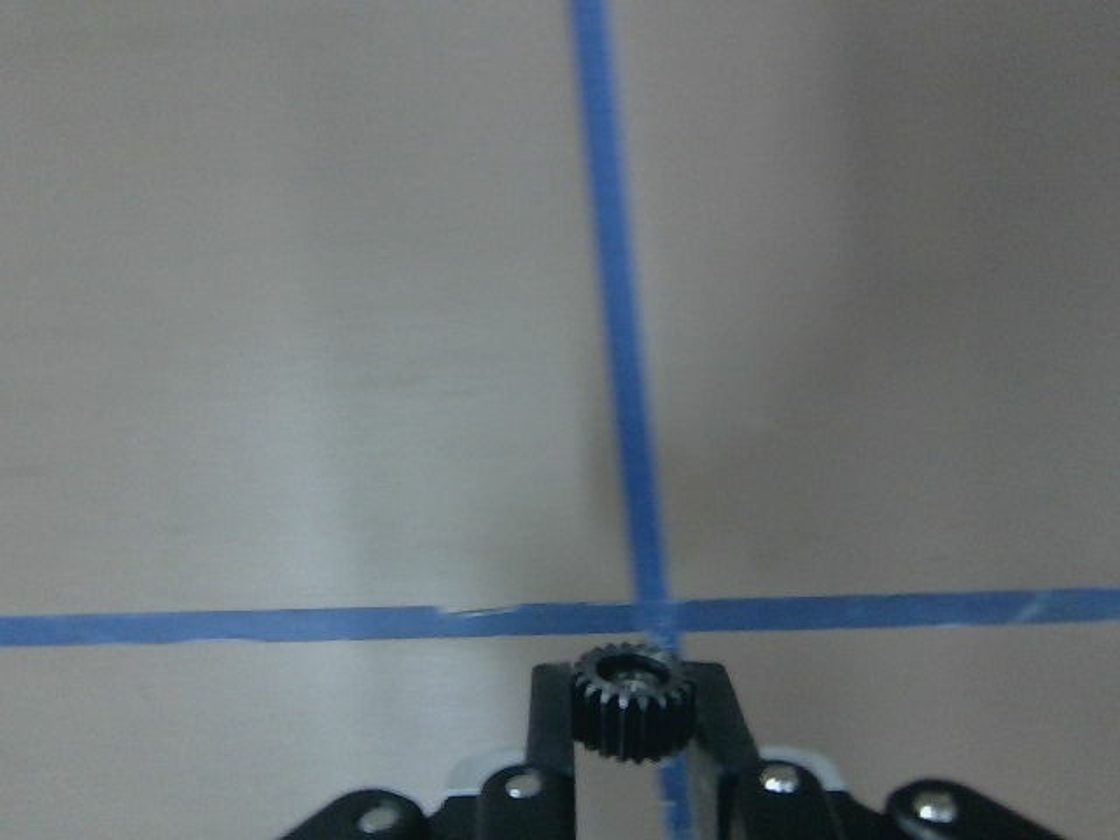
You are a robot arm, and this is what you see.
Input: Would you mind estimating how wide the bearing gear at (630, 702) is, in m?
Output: 0.022 metres wide.
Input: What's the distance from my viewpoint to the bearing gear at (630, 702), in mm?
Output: Approximately 142 millimetres.
